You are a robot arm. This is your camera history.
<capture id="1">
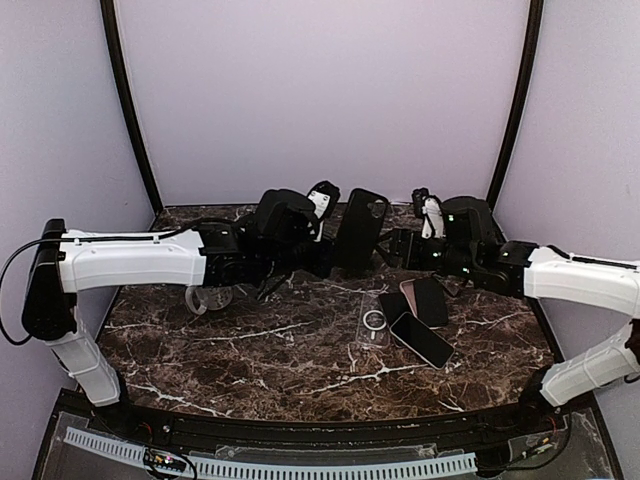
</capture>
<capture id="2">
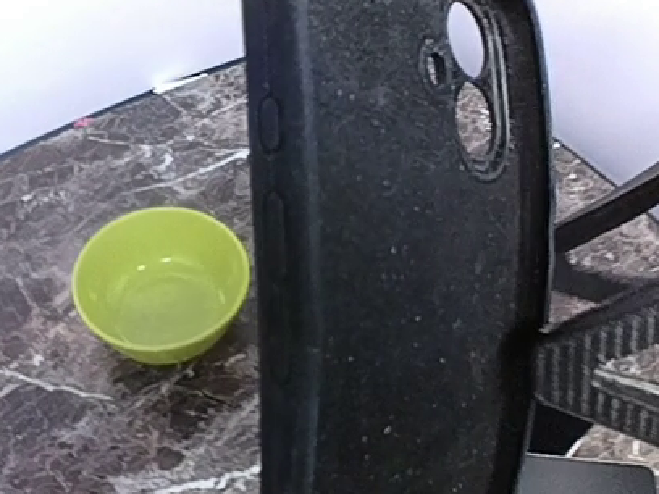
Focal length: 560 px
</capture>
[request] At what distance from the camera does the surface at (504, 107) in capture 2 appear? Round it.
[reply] ~11 cm.
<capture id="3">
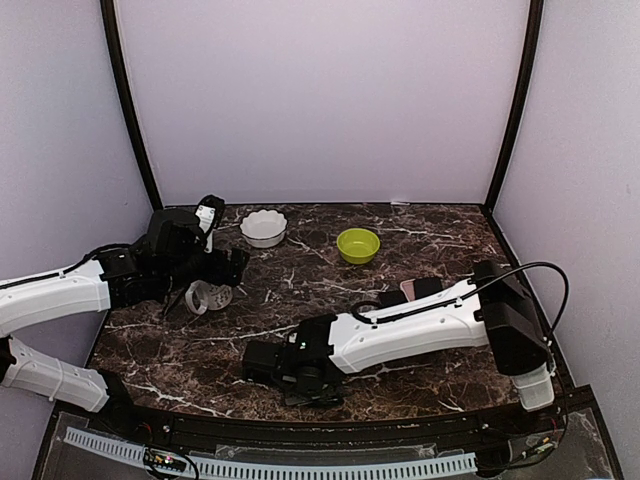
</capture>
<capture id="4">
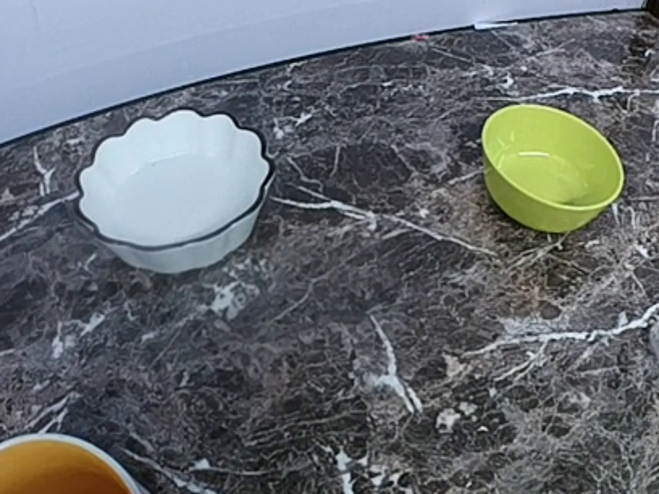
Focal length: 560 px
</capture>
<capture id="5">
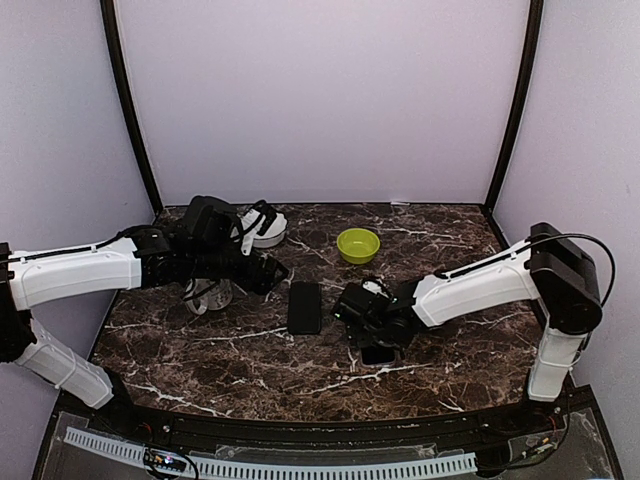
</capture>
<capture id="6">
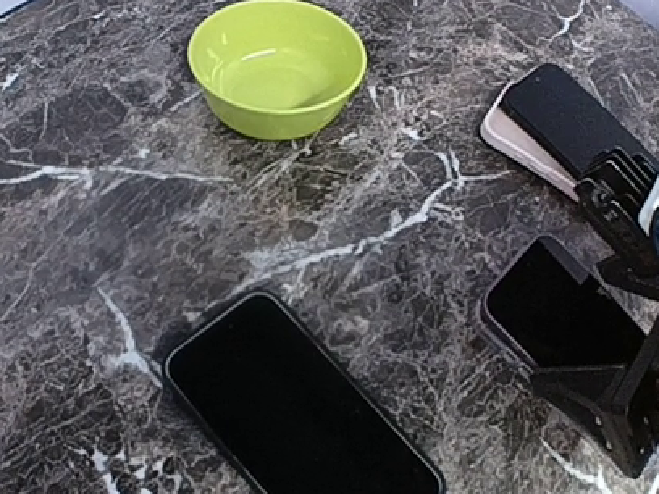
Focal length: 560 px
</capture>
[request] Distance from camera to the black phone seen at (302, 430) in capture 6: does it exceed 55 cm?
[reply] Nope.
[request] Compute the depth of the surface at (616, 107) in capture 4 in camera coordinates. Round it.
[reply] ~52 cm.
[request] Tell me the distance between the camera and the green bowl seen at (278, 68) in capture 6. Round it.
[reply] ~38 cm.
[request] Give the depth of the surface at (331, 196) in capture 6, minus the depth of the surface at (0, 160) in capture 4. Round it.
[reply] -10 cm.
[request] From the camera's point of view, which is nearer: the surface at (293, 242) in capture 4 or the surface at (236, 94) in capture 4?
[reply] The surface at (293, 242) in capture 4.
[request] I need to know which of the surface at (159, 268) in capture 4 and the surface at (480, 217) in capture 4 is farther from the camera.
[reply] The surface at (480, 217) in capture 4.
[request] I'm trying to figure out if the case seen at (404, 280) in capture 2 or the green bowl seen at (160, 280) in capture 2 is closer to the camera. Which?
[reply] The case.
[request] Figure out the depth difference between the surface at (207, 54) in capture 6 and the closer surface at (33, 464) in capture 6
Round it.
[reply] ~10 cm.
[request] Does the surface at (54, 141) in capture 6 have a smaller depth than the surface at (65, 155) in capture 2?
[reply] Yep.
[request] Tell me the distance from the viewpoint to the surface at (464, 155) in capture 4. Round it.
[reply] ~45 cm.
